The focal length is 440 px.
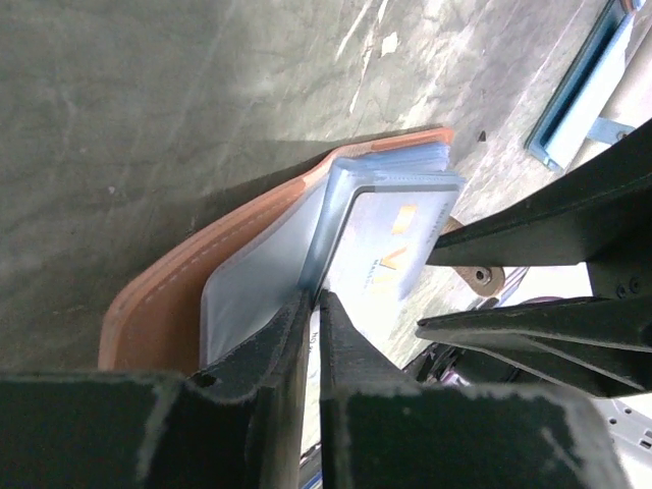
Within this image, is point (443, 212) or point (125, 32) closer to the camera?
point (125, 32)

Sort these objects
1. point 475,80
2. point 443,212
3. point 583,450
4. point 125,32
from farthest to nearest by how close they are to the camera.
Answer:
point 475,80 > point 443,212 > point 125,32 > point 583,450

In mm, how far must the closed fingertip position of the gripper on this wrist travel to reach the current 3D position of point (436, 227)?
53

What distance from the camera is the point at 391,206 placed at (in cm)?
13.9

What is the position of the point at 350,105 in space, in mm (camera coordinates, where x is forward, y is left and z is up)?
(126, -7, 40)

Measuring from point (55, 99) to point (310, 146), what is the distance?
2.59 inches

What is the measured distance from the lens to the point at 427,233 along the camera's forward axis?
0.16 m

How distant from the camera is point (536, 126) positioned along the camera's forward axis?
29.0 cm

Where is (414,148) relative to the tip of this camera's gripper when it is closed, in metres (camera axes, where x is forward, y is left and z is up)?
(0.010, -0.036, 0.053)

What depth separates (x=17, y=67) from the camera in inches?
2.47

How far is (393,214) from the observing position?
143mm

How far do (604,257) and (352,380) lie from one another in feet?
0.49

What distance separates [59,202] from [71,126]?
0.046 ft

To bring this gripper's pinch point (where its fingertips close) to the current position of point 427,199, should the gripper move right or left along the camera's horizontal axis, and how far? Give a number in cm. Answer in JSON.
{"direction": "right", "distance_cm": 3.8}

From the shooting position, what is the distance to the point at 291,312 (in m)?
0.12

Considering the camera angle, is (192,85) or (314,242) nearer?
(192,85)

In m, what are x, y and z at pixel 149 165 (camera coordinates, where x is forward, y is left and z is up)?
(0.087, 0.035, 0.016)

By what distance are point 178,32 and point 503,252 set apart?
0.471 feet

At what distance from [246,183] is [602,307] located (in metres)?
0.11

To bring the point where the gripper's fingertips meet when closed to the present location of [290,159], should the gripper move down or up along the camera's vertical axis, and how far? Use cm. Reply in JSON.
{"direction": "up", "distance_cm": 4.1}

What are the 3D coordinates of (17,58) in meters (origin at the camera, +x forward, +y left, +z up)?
(0.062, 0.043, 0.026)

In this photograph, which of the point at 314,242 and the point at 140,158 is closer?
the point at 140,158

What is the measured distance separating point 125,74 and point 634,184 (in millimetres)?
144

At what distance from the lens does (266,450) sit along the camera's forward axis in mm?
65

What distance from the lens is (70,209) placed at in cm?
8.0

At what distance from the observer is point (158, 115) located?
0.08 m

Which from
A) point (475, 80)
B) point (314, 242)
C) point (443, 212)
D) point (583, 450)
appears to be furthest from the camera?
point (475, 80)
